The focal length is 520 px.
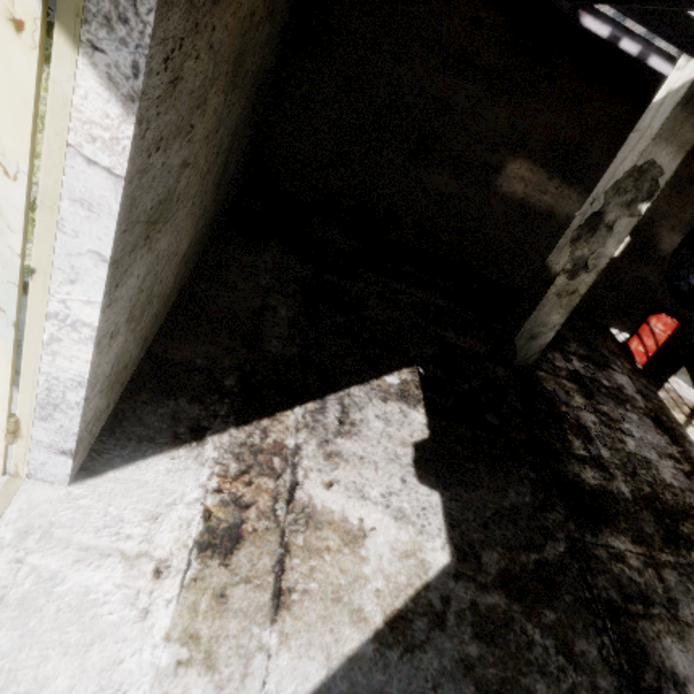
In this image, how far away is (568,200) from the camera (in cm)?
854

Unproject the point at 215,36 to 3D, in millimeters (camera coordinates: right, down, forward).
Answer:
(-735, -1779, 2982)

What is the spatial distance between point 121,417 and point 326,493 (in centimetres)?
162

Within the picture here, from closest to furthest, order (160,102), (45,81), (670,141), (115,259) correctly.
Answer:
1. (160,102)
2. (115,259)
3. (670,141)
4. (45,81)

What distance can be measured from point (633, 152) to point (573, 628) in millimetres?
4773

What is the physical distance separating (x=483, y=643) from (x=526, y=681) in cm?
36

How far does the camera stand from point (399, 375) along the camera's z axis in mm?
5754

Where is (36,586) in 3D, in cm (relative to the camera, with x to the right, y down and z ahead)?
(-161, 126, 293)

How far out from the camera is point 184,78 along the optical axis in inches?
105

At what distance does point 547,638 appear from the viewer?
12.4 feet

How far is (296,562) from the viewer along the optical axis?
11.7ft

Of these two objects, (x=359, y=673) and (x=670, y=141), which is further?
(x=670, y=141)

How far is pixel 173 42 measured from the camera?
7.42 feet

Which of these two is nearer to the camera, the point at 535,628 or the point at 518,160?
the point at 535,628

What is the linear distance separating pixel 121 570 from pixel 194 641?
0.58m

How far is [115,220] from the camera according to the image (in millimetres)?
2391

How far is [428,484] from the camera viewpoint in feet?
15.0

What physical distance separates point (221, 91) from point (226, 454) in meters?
2.68

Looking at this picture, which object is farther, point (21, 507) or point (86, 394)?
point (21, 507)

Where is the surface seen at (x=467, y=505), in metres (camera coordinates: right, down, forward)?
(1.09, 1.41, 4.55)

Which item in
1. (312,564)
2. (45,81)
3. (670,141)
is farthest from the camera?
(45,81)

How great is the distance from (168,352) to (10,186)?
2.46m

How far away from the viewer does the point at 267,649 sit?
121 inches
